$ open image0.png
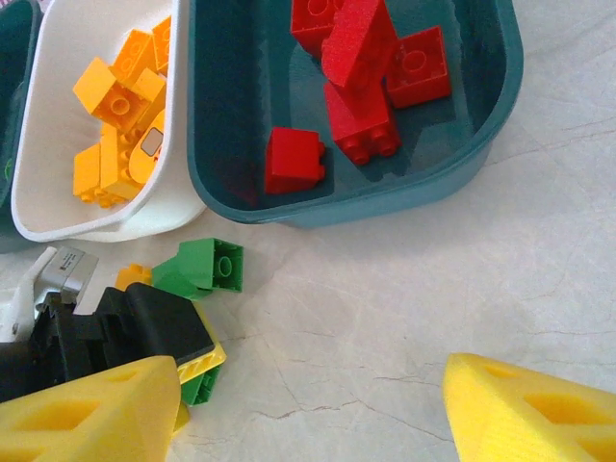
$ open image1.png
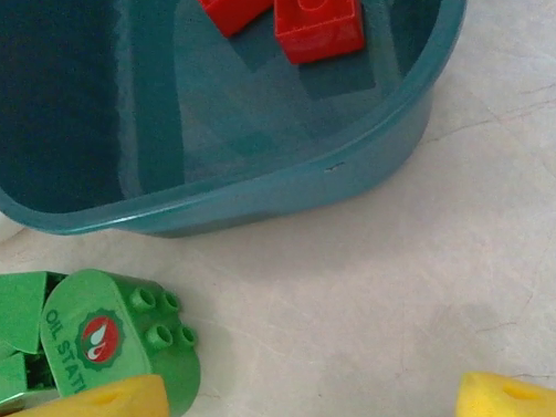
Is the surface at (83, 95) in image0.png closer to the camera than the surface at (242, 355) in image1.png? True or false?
False.
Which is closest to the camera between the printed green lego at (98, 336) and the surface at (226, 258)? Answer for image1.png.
printed green lego at (98, 336)
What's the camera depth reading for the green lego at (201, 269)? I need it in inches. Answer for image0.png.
9
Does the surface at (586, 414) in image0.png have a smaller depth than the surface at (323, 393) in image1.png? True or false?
True.
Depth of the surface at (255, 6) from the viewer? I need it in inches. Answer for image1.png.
8
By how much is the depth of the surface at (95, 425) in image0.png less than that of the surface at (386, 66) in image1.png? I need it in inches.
4
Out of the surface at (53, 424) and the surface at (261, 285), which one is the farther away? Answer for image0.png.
surface at (261, 285)
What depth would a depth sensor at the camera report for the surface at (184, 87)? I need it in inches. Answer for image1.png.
8
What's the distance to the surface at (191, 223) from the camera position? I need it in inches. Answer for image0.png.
11
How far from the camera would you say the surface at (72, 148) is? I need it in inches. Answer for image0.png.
13
